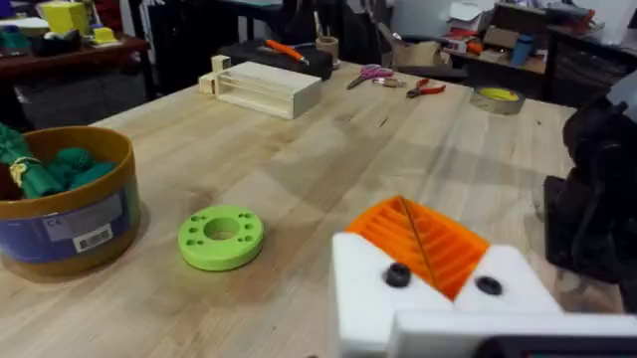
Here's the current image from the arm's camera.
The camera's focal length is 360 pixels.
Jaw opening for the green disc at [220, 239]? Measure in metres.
About 0.085 m.

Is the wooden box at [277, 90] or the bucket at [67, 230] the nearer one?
the bucket

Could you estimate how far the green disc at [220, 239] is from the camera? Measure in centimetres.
It's about 39.6 cm away.

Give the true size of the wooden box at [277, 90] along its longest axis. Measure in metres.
About 0.215 m.

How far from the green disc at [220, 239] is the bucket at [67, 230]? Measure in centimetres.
14.0 cm or so.

